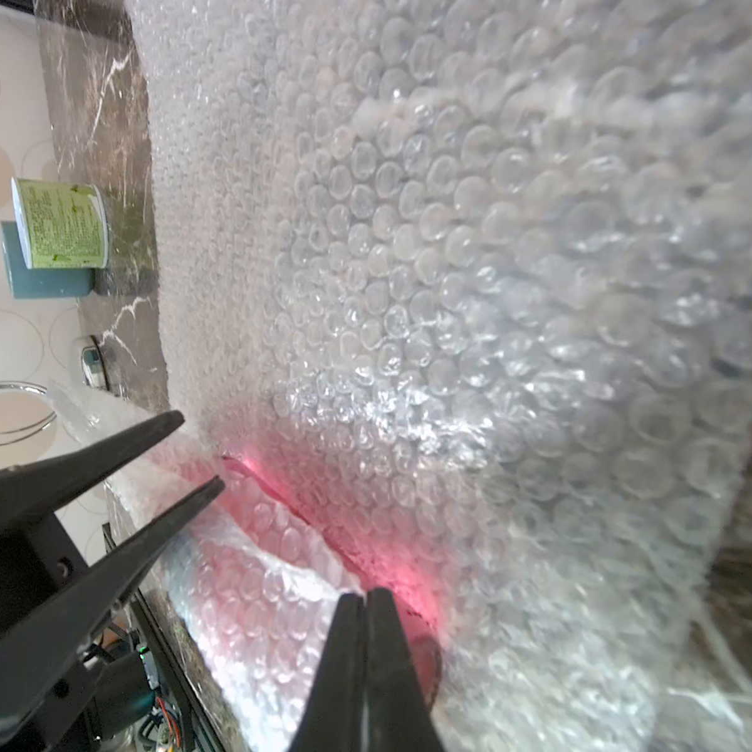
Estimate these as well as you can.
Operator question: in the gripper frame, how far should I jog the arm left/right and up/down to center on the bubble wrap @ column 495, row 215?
Right: 0.030 m / up: 0.074 m
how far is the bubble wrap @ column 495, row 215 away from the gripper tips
Roughly 0.091 m
